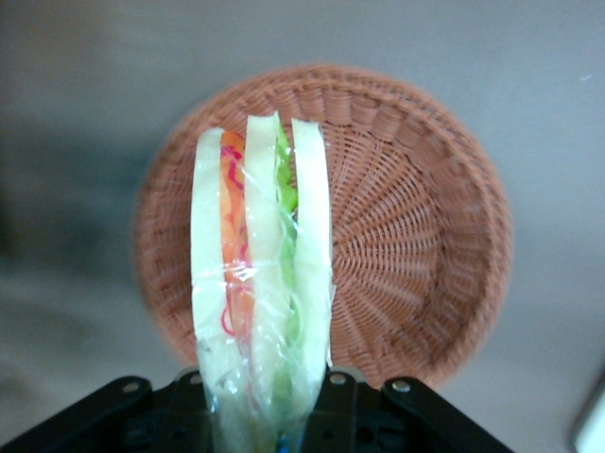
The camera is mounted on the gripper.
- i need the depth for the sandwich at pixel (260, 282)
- That's 110 millimetres.
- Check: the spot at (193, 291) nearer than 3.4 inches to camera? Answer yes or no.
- no
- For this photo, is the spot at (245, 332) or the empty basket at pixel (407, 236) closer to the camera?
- The nearer one is the spot at (245, 332).
